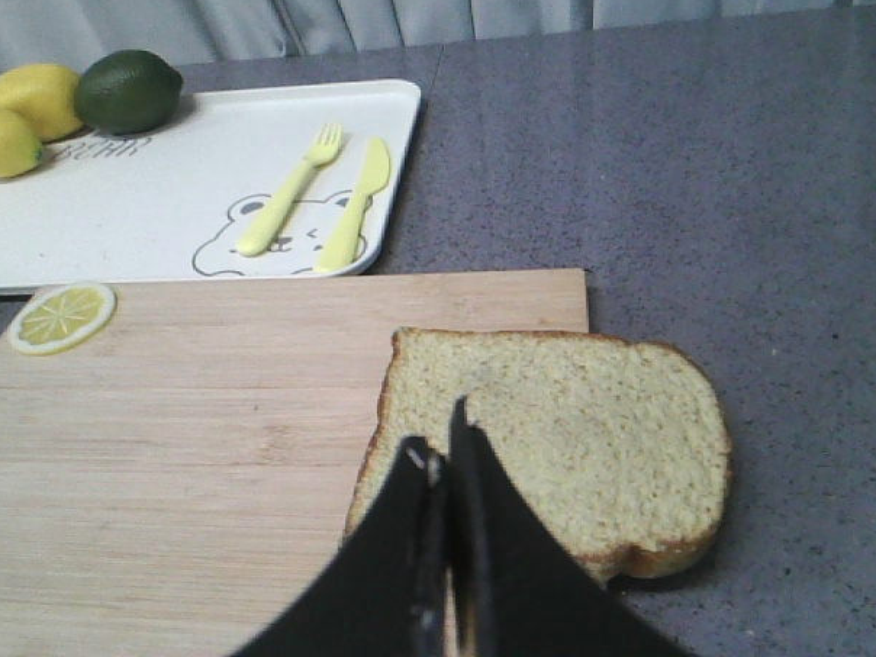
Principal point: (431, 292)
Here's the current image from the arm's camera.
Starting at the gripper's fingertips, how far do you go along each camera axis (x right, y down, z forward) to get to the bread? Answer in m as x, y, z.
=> 0.067, 0.024, 0.171
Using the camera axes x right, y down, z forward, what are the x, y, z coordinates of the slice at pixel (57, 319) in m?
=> -0.211, 0.016, 0.405
